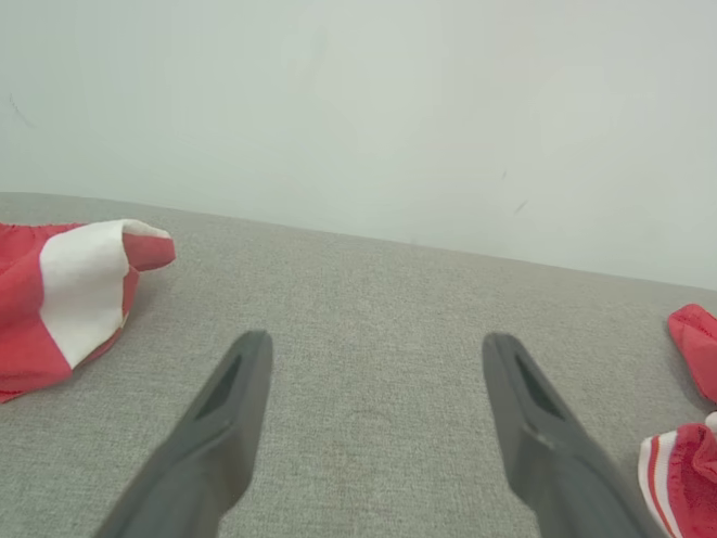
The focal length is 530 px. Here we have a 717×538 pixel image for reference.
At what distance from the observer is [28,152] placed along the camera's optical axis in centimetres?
60.4

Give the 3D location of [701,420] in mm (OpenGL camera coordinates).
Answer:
(198, -87, -290)

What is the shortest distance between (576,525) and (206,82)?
1.974ft

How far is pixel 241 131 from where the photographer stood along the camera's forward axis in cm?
60.6

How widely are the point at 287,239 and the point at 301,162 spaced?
0.697ft

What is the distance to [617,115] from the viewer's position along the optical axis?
616 millimetres

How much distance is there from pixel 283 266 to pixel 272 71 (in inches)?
11.65

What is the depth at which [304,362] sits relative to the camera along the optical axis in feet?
0.911

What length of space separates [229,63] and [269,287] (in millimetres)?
340

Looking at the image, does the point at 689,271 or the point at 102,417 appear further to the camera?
the point at 689,271

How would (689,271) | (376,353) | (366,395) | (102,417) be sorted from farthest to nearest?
1. (689,271)
2. (376,353)
3. (366,395)
4. (102,417)

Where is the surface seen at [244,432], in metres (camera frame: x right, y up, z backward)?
(-0.019, -0.027, -0.083)

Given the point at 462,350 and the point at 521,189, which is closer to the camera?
the point at 462,350

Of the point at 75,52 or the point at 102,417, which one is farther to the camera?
the point at 75,52

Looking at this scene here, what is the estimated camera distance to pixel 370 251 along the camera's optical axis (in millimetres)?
435

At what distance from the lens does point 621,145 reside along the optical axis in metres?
0.629

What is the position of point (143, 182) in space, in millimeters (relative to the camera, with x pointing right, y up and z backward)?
(-250, 100, -623)

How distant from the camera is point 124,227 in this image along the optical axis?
0.779 ft

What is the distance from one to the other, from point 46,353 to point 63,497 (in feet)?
0.218

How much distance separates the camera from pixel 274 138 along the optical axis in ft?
2.001

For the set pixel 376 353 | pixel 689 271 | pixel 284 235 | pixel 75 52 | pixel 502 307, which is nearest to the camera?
pixel 376 353

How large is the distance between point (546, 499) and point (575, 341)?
294mm

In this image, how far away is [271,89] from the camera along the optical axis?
59.1 centimetres
